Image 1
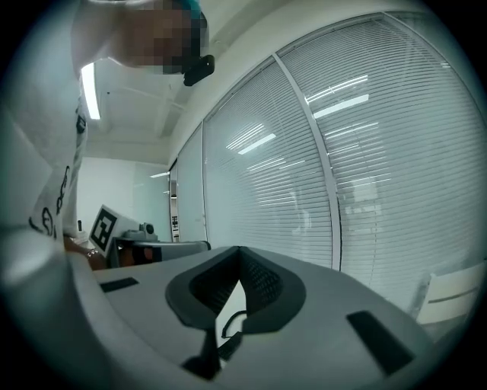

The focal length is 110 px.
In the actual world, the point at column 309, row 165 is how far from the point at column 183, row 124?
Around 2.501 m.
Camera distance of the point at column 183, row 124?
Around 1.991 m.
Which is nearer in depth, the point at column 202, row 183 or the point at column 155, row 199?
The point at column 202, row 183.
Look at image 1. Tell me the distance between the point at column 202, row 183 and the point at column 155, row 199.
Around 2.148 m.
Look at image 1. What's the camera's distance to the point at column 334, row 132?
Around 0.411 m.
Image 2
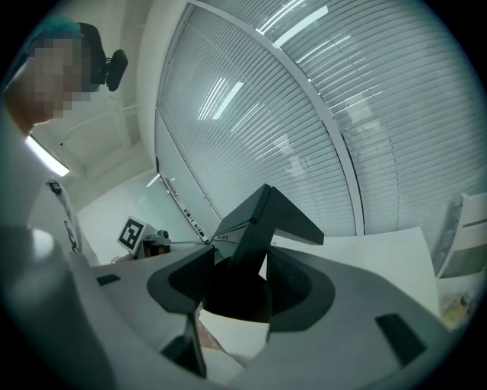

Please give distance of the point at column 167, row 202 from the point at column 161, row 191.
Around 0.311 m.
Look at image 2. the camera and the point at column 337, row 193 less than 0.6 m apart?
Yes.
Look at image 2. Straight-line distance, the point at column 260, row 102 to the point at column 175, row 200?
Around 3.053 m.
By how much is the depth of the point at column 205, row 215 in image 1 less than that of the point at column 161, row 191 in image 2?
1.443 m.
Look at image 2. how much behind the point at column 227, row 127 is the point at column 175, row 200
Around 2.186 m.
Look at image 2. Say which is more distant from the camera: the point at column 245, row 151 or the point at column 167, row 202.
The point at column 167, row 202.
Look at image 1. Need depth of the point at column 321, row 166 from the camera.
Around 0.465 m.
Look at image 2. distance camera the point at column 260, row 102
Around 0.393 m.
